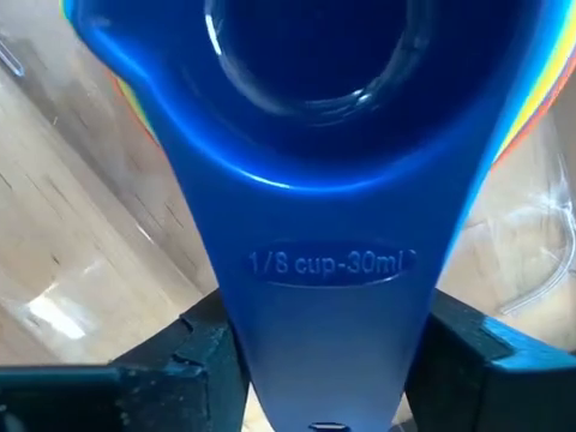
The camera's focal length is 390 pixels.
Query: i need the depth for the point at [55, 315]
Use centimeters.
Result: It's roughly 15.6 cm from the lens.
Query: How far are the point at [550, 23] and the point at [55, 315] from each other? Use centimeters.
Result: I'd say 17.9 cm.
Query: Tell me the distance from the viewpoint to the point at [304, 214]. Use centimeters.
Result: I'd estimate 6.2 cm.
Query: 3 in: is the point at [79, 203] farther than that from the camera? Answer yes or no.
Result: Yes.
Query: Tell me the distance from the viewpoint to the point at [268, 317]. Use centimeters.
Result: About 7.3 cm from the camera.
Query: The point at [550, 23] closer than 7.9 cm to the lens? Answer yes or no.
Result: Yes.
